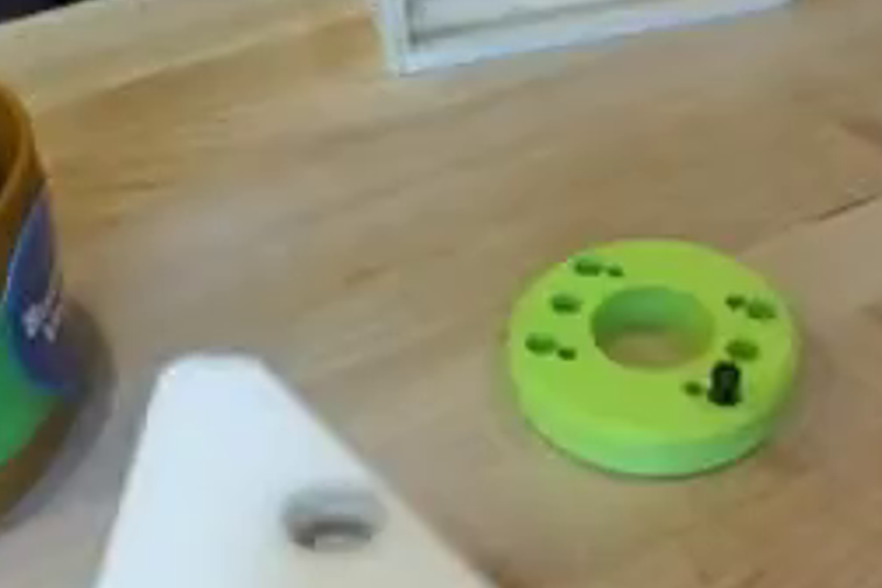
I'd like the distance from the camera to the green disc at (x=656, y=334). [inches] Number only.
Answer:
16.1
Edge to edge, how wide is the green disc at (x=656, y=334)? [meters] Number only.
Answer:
0.085
